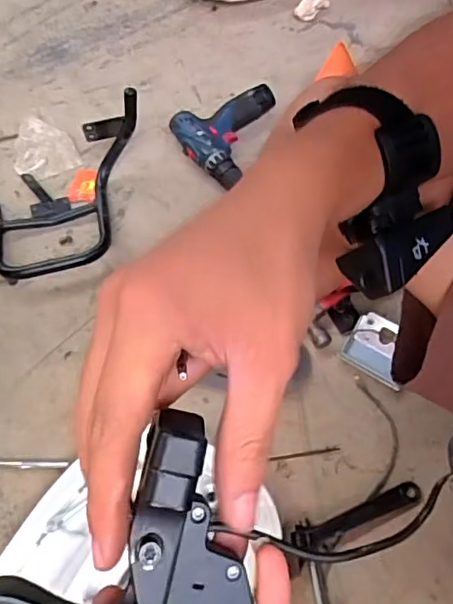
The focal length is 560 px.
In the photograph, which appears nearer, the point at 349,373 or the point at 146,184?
the point at 349,373

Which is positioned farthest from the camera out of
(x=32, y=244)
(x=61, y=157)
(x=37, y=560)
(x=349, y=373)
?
(x=61, y=157)

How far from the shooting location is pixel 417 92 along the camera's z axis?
300 mm

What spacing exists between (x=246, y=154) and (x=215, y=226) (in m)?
0.76

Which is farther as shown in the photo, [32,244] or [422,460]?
[32,244]

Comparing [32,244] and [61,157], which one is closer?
[32,244]

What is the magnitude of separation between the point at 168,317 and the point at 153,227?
720mm

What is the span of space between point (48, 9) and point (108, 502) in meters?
1.28

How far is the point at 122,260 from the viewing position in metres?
0.88

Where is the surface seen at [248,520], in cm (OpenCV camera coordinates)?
(0.8, 7.7, 21.0)

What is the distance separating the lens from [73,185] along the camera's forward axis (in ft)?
3.06

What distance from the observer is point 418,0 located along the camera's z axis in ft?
3.95

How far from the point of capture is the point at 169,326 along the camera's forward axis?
0.20 meters

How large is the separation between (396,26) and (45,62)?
74.2cm

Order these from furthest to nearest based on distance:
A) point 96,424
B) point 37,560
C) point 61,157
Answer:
point 61,157
point 37,560
point 96,424

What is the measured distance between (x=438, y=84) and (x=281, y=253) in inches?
6.42

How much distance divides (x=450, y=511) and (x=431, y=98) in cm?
52.5

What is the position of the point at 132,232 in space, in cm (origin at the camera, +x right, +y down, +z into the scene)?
(-14.8, -11.2, 89.1)

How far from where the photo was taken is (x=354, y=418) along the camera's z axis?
2.373 ft

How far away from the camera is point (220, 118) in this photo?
3.112 ft

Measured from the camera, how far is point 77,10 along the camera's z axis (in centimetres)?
121.2

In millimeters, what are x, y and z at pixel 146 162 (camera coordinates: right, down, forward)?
(-136, -242, 955)

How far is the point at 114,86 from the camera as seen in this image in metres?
1.07
